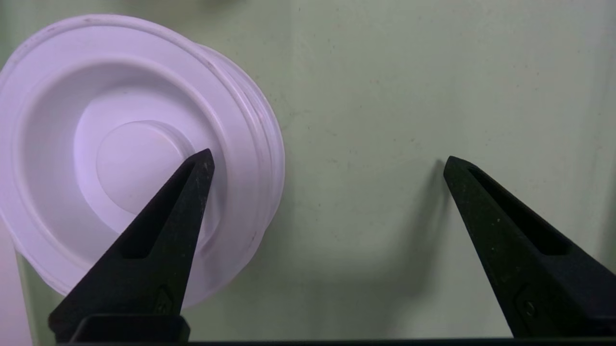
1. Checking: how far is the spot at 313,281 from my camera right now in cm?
14.7
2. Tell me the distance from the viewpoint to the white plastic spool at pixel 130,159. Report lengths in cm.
11.9
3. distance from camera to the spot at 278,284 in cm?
14.9
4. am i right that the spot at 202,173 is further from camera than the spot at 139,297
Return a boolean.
true
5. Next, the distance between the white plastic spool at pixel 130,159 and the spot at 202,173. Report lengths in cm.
3.2
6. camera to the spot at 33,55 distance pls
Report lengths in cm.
10.1
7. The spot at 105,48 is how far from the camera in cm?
9.9
